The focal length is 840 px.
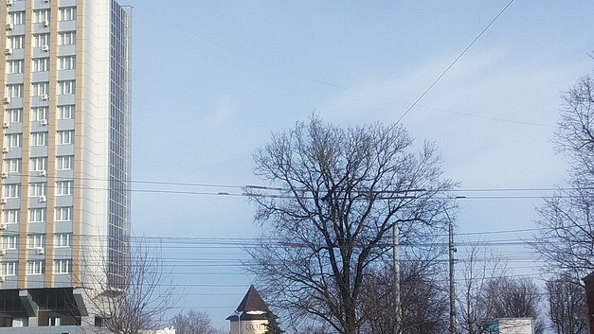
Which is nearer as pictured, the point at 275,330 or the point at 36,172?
the point at 275,330

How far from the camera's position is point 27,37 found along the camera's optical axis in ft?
257

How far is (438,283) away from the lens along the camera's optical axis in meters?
46.2

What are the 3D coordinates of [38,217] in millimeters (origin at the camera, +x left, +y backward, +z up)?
(23423, -74648, -4532)

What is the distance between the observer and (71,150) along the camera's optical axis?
75331 millimetres

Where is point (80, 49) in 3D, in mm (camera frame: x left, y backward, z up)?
(20017, -76864, 10856)

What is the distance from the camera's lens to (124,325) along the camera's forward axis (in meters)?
51.1

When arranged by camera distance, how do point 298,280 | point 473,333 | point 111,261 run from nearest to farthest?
point 298,280
point 473,333
point 111,261

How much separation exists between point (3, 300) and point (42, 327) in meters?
6.35

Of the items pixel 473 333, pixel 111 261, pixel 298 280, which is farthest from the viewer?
pixel 111 261

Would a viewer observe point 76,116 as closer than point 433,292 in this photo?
No

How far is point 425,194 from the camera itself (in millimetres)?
43133

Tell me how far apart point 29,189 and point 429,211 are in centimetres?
4453

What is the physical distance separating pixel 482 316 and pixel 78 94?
40772 millimetres

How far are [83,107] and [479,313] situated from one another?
39.1 m

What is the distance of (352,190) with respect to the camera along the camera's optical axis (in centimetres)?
4458

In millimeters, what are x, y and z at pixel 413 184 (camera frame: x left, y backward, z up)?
(-5923, -43921, -942)

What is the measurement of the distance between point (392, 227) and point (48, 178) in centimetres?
4200

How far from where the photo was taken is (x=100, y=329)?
69699 mm

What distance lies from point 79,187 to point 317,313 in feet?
125

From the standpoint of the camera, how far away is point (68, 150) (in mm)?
75431

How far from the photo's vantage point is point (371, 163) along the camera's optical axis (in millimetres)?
44944

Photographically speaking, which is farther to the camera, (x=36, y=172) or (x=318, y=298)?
(x=36, y=172)
